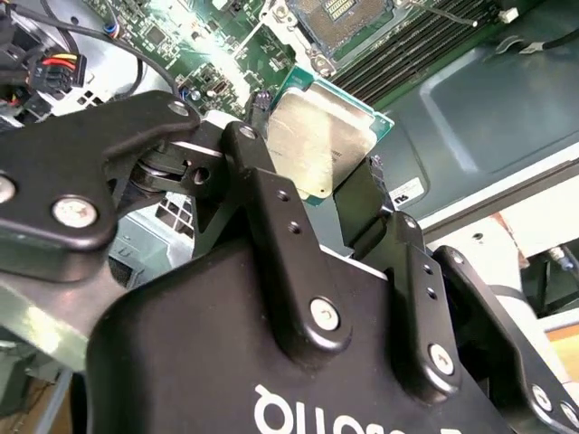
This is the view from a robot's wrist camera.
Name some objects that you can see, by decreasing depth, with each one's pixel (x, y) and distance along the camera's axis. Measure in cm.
1. green motherboard: [219, 52], 28.2 cm
2. black cable connector: [63, 71], 21.3 cm

